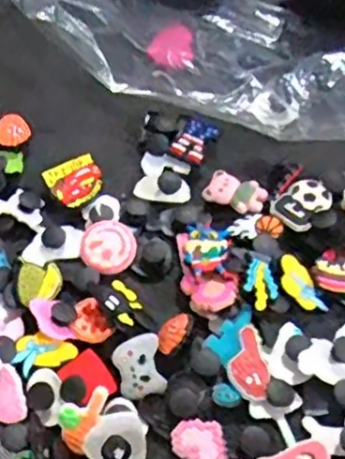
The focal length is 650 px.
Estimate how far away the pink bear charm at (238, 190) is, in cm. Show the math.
Edge pixels: (205, 186), (263, 207)
Physical size ≈ 3.0 cm
Size in pixels = √((263 - 205)² + (207 - 186)²) = 62 px
Depth = focal length · physical size / size in pixels = 650 · 3.0 / 62 = 31.5 cm
